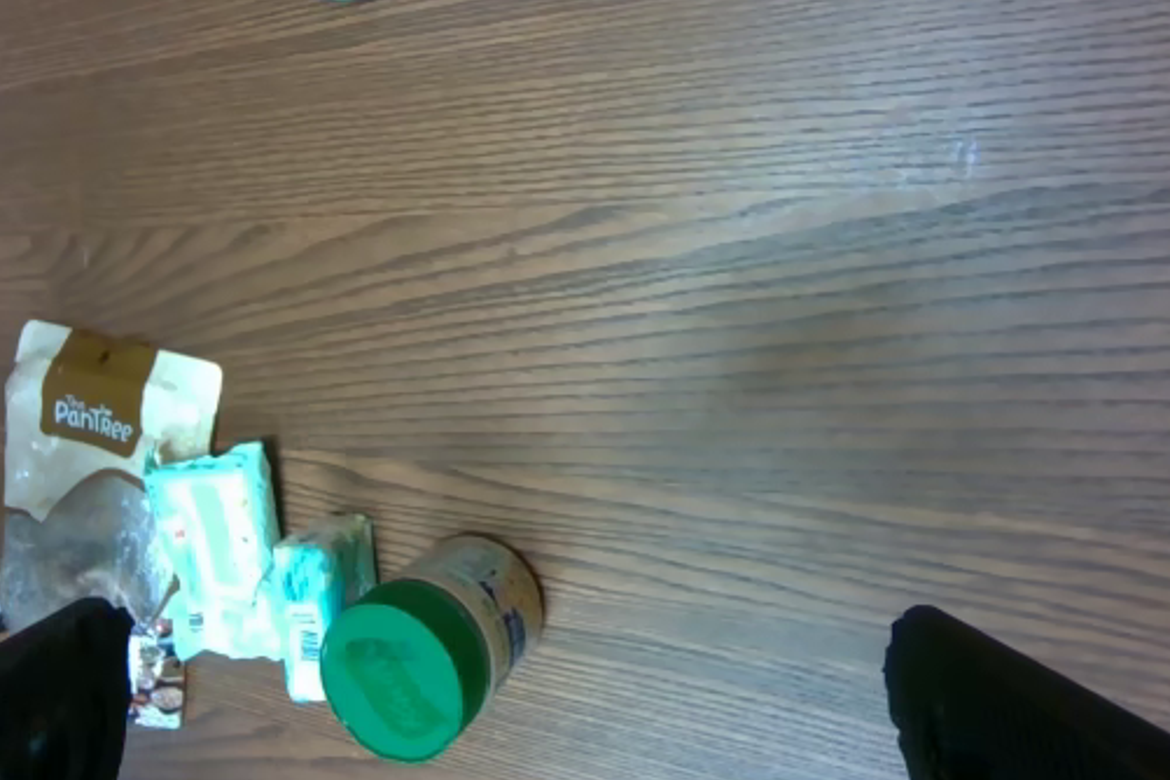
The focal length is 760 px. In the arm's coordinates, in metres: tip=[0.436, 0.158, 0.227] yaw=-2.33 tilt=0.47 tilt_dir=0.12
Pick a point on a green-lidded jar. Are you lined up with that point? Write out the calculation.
Green-lidded jar: pixel (426, 645)
Where the gripper would land: (736, 381)
Offset right in the image ≈ -0.100 m
Offset up in the image ≈ -0.096 m
Image right, in the arm's axes = (cos(yaw), sin(yaw)) = (cos(-2.33), sin(-2.33)) = (-0.688, -0.725)
Image up, in the arm's axes = (-sin(yaw), cos(yaw)) = (0.725, -0.688)
Move = offset right · image right + offset up · image up = -0.100 · (-0.688, -0.725) + (-0.096) · (0.725, -0.688) = (-0.001, 0.139) m
Target = tip + move = (0.436, 0.158) + (-0.001, 0.139) = (0.435, 0.297) m
Distance to move = √((-0.001)² + 0.139²) = 0.139 m
Lined up (within 0.02 m)? 0.139 ≥ 0.02, so no
